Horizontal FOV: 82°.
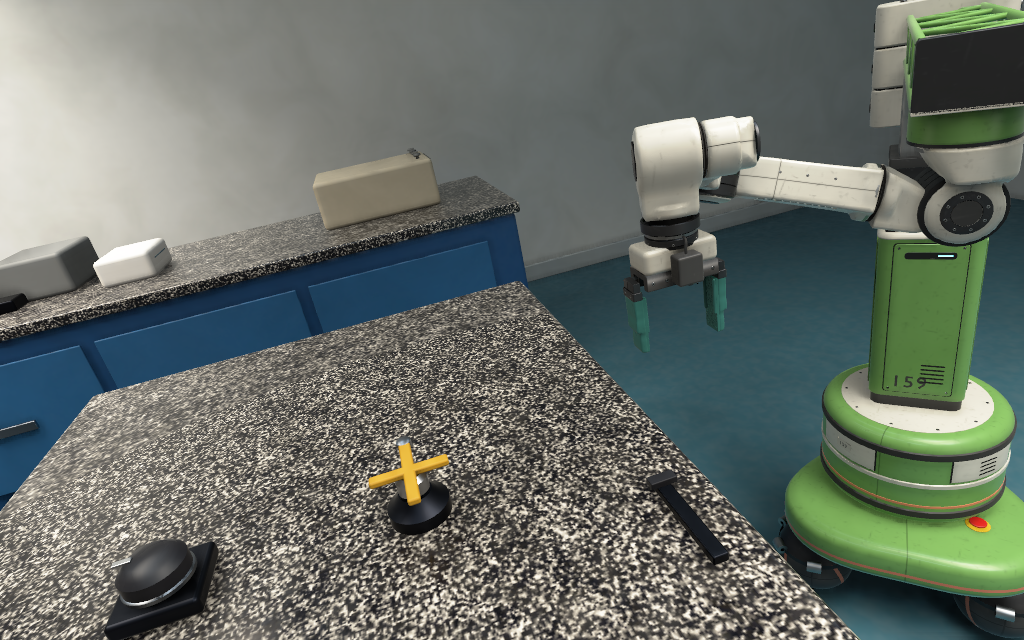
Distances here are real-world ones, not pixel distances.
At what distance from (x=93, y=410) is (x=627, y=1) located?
11.615ft

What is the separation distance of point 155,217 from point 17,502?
2565mm

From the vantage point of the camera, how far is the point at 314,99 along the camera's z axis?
3.40 m

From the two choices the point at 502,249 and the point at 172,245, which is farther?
the point at 172,245

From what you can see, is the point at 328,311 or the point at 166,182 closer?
the point at 328,311

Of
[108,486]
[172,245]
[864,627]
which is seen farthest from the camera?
[172,245]

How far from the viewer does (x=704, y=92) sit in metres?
4.00

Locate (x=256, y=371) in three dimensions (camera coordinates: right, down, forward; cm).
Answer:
(-70.4, 14.2, 163.5)

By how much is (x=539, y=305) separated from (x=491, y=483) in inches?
29.70

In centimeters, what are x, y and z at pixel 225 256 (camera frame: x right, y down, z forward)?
(-128.3, -28.4, 265.8)

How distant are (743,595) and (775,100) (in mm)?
4203

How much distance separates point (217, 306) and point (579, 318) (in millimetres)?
1883

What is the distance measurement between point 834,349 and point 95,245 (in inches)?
153.82

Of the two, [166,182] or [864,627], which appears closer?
[864,627]

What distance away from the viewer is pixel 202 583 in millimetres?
891

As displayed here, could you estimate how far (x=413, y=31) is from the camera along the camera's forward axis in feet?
11.19

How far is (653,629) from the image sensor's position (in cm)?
71.6

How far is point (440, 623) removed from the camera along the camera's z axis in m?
0.78

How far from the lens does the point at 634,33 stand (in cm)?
374.2

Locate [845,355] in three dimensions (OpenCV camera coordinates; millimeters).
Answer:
(1450, 154, 2579)

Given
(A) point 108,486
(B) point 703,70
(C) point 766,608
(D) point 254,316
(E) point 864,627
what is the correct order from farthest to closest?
(B) point 703,70 > (D) point 254,316 > (E) point 864,627 > (A) point 108,486 > (C) point 766,608

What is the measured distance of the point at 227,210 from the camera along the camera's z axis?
3483 mm

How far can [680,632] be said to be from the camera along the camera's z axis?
27.80 inches
